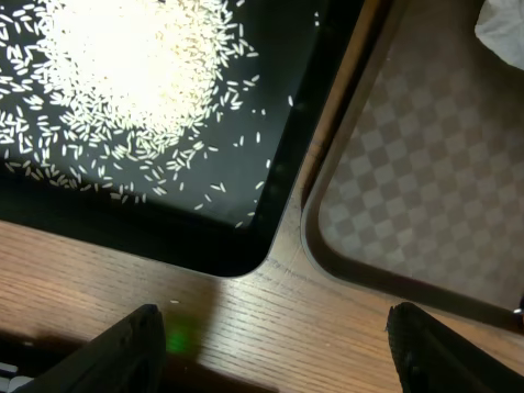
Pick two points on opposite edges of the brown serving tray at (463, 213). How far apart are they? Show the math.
Real size ≈ 17.1 cm
Edges: (440, 310), (520, 71)
Size in the image = √((520 - 440)² + (310 - 71)²) = 252 px
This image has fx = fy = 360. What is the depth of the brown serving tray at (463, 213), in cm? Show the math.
Distance from the camera = focal length · real size / size in the image = 360 · 17.1 / 252 = 24.4 cm
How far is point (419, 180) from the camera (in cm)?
23.6
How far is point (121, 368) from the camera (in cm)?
7.1
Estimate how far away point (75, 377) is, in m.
0.058
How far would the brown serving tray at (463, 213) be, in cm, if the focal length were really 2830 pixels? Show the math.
Distance from the camera = focal length · real size / size in the image = 2830 · 17.1 / 252 = 192.0 cm
